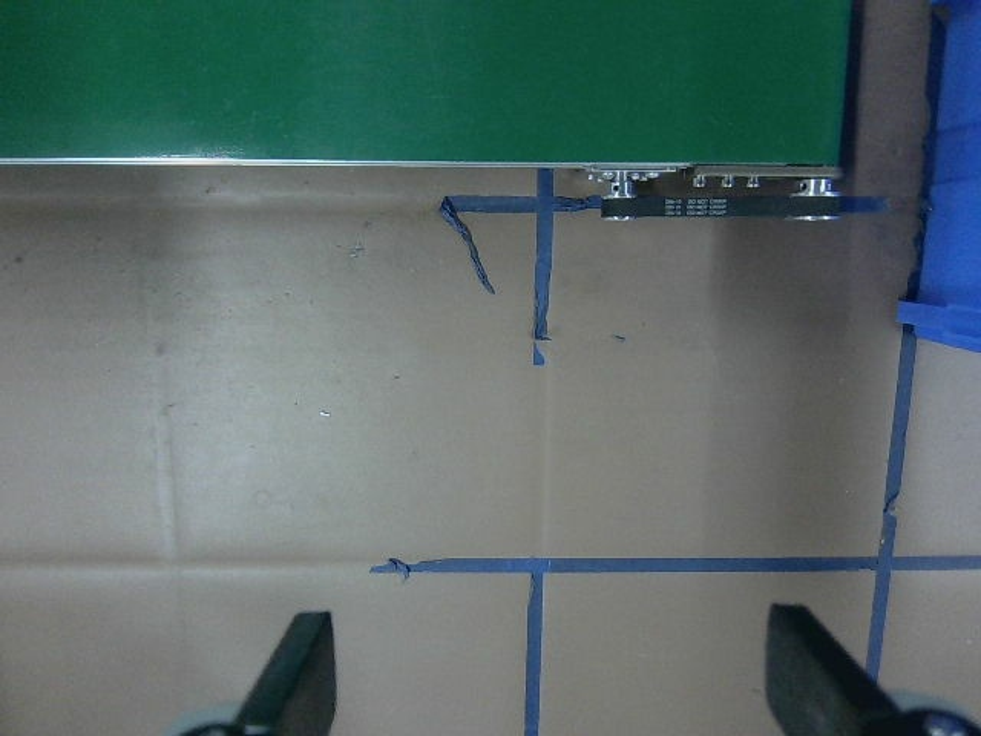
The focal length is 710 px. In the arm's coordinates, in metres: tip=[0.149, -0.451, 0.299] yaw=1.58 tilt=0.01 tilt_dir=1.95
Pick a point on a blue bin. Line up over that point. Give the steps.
Blue bin: pixel (944, 313)
Going straight down, the gripper lands at: (507, 407)
Offset right in the picture: about 0.250 m
Offset up in the picture: about 0.057 m
Picture right, in the arm's axes = (cos(yaw), sin(yaw)) = (cos(1.58), sin(1.58)) = (-0.009, 1.000)
Picture up, in the arm's axes = (-sin(yaw), cos(yaw)) = (-1.000, -0.009)
Move = offset right * picture right + offset up * picture up = 0.250 * (-0.009, 1.000) + 0.057 * (-1.000, -0.009) = (-0.059, 0.249) m
Goal = tip + move = (0.149, -0.451) + (-0.059, 0.249) = (0.090, -0.202) m
Distance to move = sqrt((-0.059)^2 + 0.249^2) = 0.256 m
Lined up before the move (within 0.02 m)? 0.256 >= 0.02, so no
